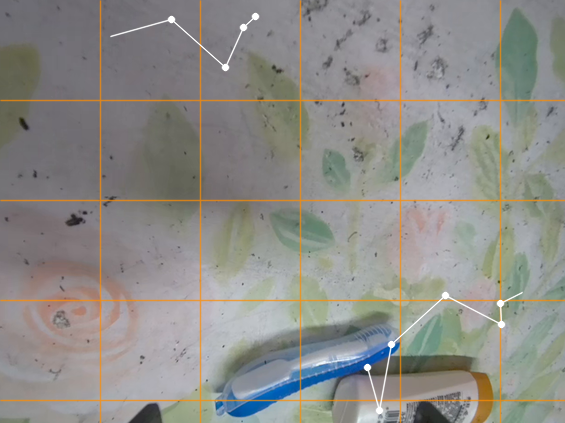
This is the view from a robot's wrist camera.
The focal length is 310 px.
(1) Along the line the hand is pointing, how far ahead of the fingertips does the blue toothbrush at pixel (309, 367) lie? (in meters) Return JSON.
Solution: {"value_m": 0.056}
